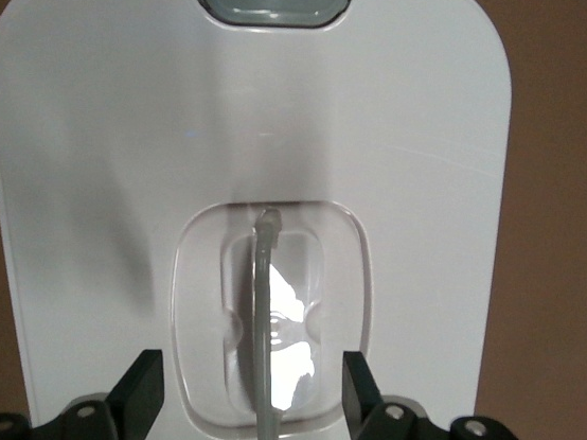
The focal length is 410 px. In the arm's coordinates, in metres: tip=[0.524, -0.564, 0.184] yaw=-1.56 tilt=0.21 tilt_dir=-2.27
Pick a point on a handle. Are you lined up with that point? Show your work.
Handle: at (268, 224)
Where the gripper would land: (244, 335)
Error right in the picture ≈ 0.013 m
Error up in the picture ≈ 0.056 m
Picture right, in the arm's axes = (cos(yaw), sin(yaw)) = (cos(-1.56), sin(-1.56)) = (0.011, -1.000)
Picture up, in the arm's axes = (-sin(yaw), cos(yaw)) = (1.000, 0.011)
Move = error right · picture right + error up · picture up = 0.013 · (0.011, -1.000) + 0.056 · (1.000, 0.011) = (0.056, -0.012) m
New position = tip + move = (0.524, -0.564) + (0.056, -0.012) = (0.580, -0.576) m
Length of the move = √(0.056² + (-0.012)²) = 0.057 m
Lined up (within 0.02 m)? 0.057 ≥ 0.02, so no
